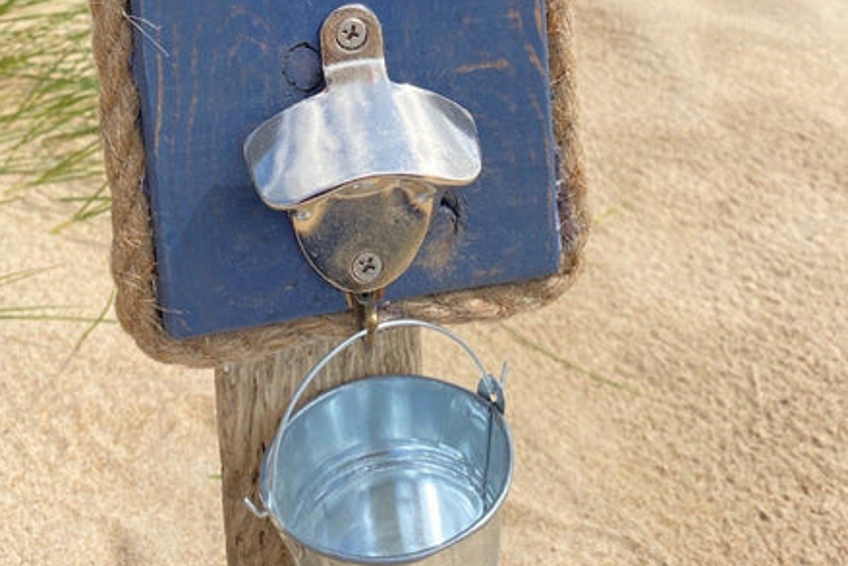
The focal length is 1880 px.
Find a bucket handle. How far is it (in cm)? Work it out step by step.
Pixel: (400, 323)
Endpoints: (244, 499), (468, 344)
Span in the image = √((468 - 244)² + (499 - 344)²) = 272 px
Real span ≈ 8.3 cm
Distance = focal length · real span / span in the image = 1880 · 8.3 / 272 = 57.4 cm
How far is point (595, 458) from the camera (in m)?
0.80
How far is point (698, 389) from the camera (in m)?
0.84
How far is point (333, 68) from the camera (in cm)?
53.8
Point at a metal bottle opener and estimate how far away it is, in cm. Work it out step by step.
Pixel: (362, 159)
Endpoints: (354, 292), (369, 10)
Span in the image = √((369 - 354)² + (292 - 10)²) = 282 px
Real span ≈ 8.0 cm
Distance = focal length · real span / span in the image = 1880 · 8.0 / 282 = 53.3 cm
